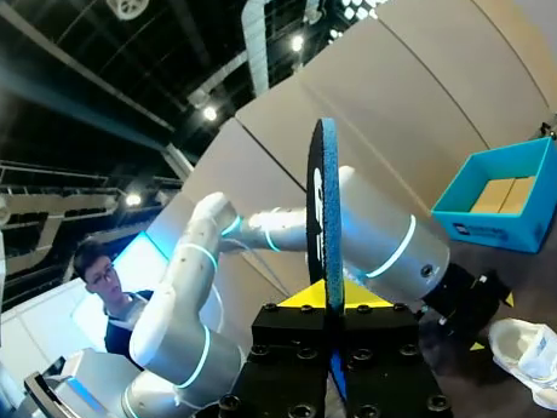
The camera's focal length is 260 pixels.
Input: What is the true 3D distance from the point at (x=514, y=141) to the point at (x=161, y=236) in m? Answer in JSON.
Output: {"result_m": 3.17}
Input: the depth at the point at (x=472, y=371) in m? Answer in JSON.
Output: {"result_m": 0.34}
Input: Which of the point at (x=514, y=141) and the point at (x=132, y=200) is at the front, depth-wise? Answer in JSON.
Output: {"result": "point at (x=514, y=141)"}
